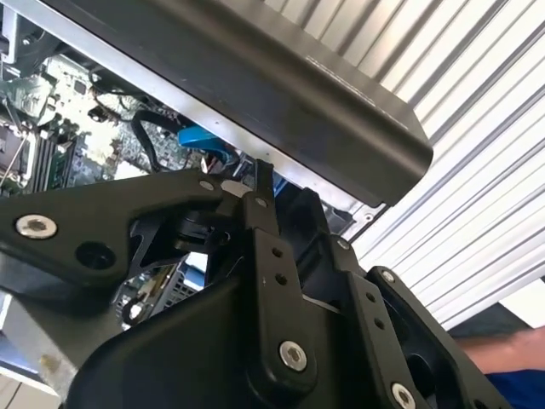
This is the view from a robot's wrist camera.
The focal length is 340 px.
what is the distance from camera to pixel <364, 132> minus the distance to pixel <203, 193>
Give it in centimeters. Tell me briefly.
Answer:
Around 5.3 cm deeper.
Checking: how far is pixel <438, 395> from my camera right now, in centimeters? Tell me briefly.
Answer:
8.2 cm.
i need the depth for pixel <258, 66>
Give it in centimeters. Tell me briefly.
Answer:
Depth: 14.4 cm.
which one is more distant pixel <404, 90> or pixel <472, 373>
Answer in a sentence.
Answer:
The more distant is pixel <404, 90>.
Report the depth value at pixel <142, 224>. Give it in centimeters. Tell me briefly.
Answer:
Around 8.4 cm.
